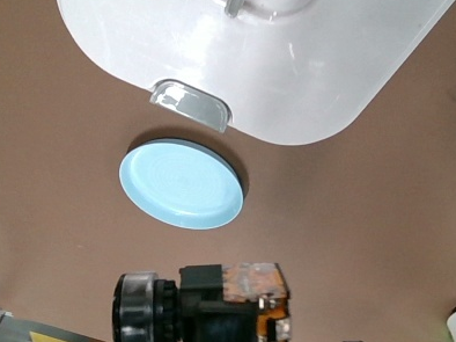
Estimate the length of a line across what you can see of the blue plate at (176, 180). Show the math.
Real span ≈ 18.5 cm
Edges: (121, 163), (242, 203)
Apparent span = √((242 - 121)² + (203 - 163)²) = 127 px
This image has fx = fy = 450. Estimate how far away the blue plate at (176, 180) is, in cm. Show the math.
Depth = focal length · real span / apparent span = 450 · 18.5 / 127 = 65.6 cm
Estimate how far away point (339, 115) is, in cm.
34.5
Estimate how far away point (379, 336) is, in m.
0.934
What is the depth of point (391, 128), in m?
0.531
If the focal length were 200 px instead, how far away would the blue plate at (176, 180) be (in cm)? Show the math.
Depth = focal length · real span / apparent span = 200 · 18.5 / 127 = 29.1 cm
